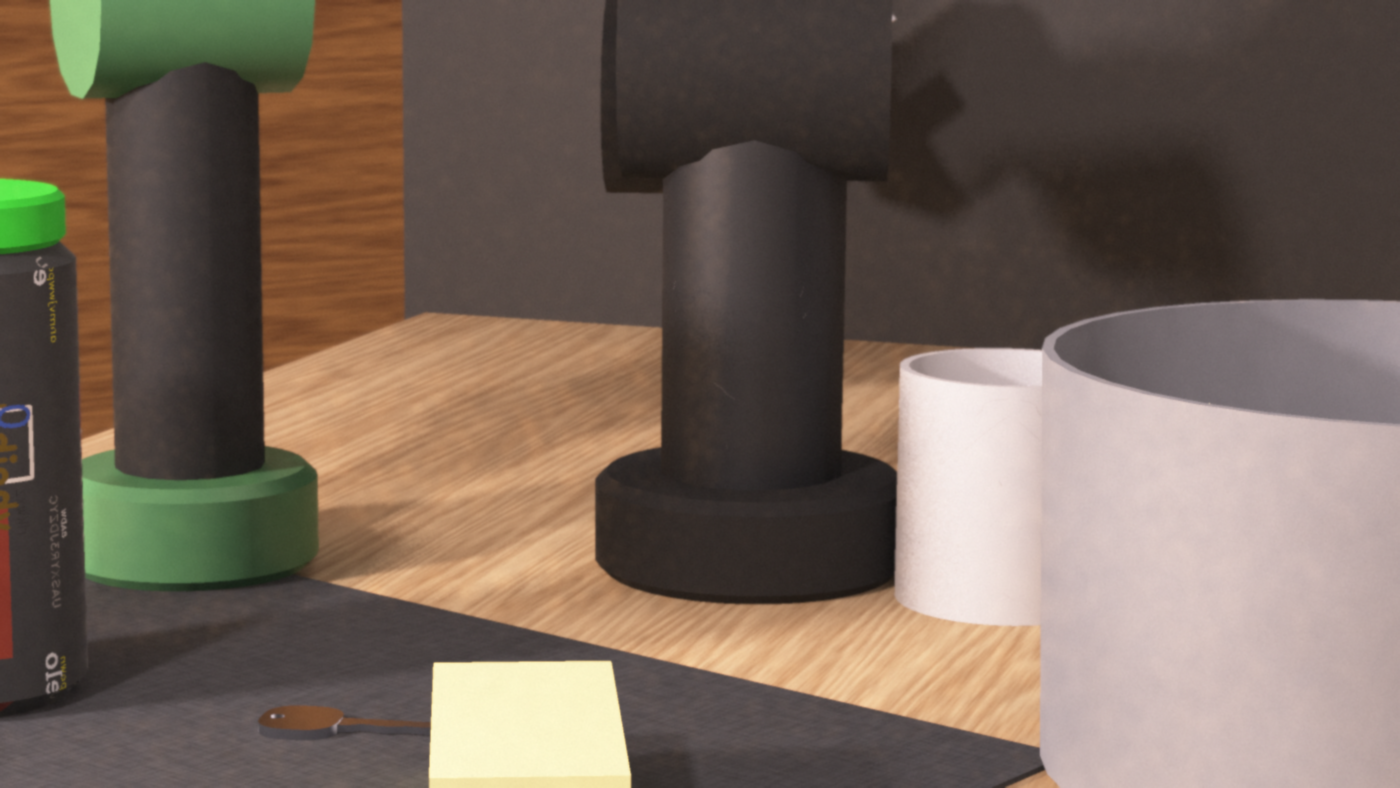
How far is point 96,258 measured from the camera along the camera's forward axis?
14.993ft

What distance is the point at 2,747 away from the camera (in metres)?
0.83

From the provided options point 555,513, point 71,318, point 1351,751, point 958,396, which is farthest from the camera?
point 555,513

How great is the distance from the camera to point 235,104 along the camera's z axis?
99.7cm

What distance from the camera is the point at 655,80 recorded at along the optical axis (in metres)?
0.98

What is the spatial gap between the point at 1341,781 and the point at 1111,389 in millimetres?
113

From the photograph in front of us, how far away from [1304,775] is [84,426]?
158.07 inches

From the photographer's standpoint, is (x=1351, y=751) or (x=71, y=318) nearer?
(x=1351, y=751)

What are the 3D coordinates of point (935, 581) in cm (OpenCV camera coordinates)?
(7.7, 6.2, 98.6)

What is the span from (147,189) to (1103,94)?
605mm

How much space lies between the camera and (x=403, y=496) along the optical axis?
3.795 ft

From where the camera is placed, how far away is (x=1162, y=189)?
145.8 centimetres

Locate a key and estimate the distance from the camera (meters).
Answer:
[327,723], 0.848 meters

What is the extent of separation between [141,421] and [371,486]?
176 millimetres

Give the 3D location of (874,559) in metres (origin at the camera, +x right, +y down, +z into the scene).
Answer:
(0.059, 0.056, 1.014)

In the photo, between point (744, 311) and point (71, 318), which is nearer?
point (71, 318)

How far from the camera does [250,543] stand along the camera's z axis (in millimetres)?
1005

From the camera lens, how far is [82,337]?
457.6 centimetres
